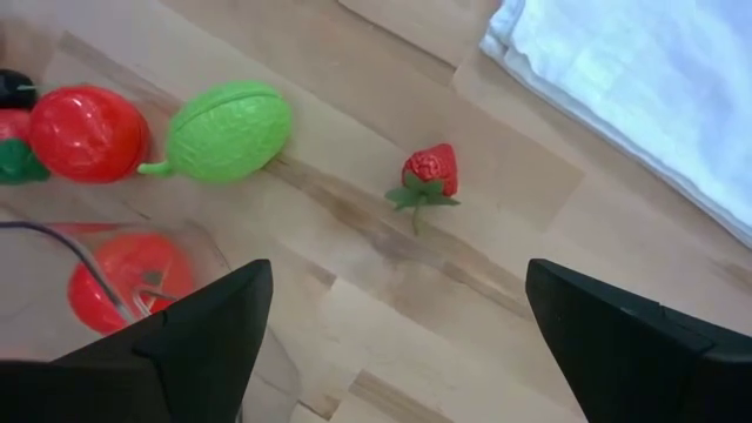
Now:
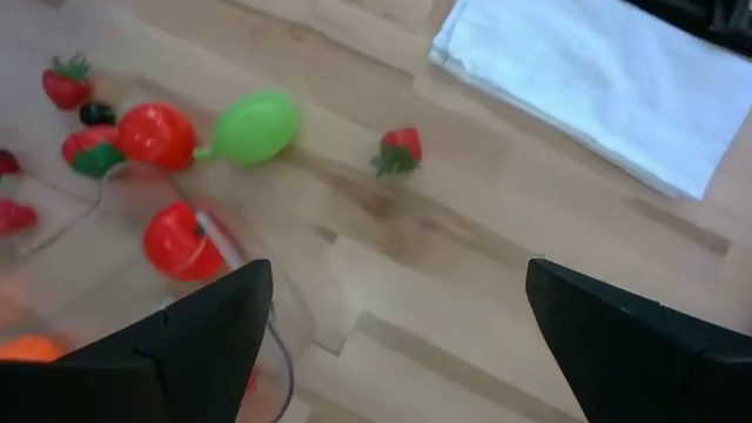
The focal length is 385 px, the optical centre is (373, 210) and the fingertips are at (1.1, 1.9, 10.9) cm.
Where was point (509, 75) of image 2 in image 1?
[591, 81]
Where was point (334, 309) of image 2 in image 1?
[326, 366]
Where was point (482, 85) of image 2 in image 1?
[551, 93]
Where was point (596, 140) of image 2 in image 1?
[697, 186]
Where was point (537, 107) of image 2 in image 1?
[624, 133]
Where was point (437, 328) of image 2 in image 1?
[452, 399]
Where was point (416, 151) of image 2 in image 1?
[451, 182]
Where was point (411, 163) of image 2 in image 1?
[443, 198]
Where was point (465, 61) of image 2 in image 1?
[533, 57]
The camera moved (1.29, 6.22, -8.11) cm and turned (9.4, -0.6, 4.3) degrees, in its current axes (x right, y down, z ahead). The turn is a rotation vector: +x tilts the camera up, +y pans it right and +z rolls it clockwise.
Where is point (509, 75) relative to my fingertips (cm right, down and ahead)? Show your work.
Match in image 1: (591, 81)
Lens distortion: small
Without the rotation = (591, 81) rotated by (-9.4, 0.6, -4.3) degrees = (579, 132)
Shift in x = 579 - 509 = 70 px
Pixels from centre = 579 - 373 = 206 px
Depth = (focal length * move right - pixels from centre * move ahead) / shift = (385 * 1.29 - 206 * (-8.11)) / 70 = (496.65 - (-1670.66)) / 70 = 2167.31 / 70 = 31.0 cm
Right of the camera = (x - centre x) * depth / focal length = (509 - 373) * 31.0 / 385 = 11.0 cm
Down from the camera = (y - centre y) * depth / focal length = (75 - 210) * 31.0 / 385 = -10.9 cm
Offset = (right, down, depth) - fingertips = (11.0, -10.9, 31.0) - (1.1, 1.9, 10.9) = (9.9, -12.8, 20.1) cm
Between the fingers? no
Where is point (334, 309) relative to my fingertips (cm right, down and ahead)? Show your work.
Match in image 1: (326, 366)
Lens distortion: small
Without the rotation = (326, 366) rotated by (-9.4, 0.6, -4.3) degrees = (342, 449)
Shift in y = 449 - 309 = 140 px
Pixels from centre = 449 - 210 = 239 px
Depth = (focal length * move down - pixels from centre * move ahead) / shift = (385 * 6.22 - 239 * (-8.11)) / 140 = (2394.7 - (-1938.29)) / 140 = 4332.99 / 140 = 30.9 cm
Right of the camera = (x - centre x) * depth / focal length = (334 - 373) * 30.9 / 385 = -3.1 cm
Down from the camera = (y - centre y) * depth / focal length = (309 - 210) * 30.9 / 385 = 7.9 cm
Offset = (right, down, depth) - fingertips = (-3.1, 7.9, 30.9) - (1.1, 1.9, 10.9) = (-4.2, 6.0, 20.0) cm
Between the fingers? no
